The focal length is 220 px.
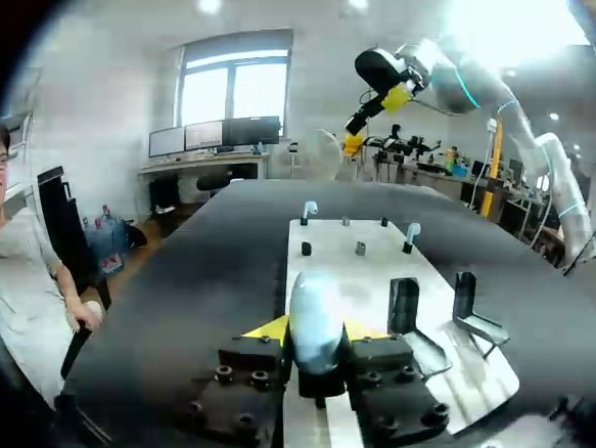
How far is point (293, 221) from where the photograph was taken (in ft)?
1.035

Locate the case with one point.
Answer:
(316, 319)

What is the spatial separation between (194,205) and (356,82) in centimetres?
262.0

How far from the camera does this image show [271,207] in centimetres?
40.2

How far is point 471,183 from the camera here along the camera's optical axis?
1358 mm

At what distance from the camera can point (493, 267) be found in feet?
0.647

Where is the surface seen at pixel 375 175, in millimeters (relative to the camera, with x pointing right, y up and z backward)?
(858, 552, -2254)

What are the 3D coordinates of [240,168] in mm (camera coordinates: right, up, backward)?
(-603, 584, -2150)

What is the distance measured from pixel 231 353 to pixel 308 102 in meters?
2.842

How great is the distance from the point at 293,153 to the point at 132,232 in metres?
1.950

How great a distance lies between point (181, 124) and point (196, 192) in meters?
1.047

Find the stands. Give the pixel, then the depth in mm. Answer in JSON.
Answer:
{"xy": [403, 306], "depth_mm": 116}

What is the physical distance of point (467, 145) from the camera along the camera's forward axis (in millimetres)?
2310

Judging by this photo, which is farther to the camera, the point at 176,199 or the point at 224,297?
the point at 176,199

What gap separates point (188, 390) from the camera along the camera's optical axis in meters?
0.088

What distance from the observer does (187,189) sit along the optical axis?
2576 millimetres

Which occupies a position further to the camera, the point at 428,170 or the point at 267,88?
the point at 267,88

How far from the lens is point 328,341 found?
81 millimetres

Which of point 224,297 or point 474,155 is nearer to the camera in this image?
point 224,297
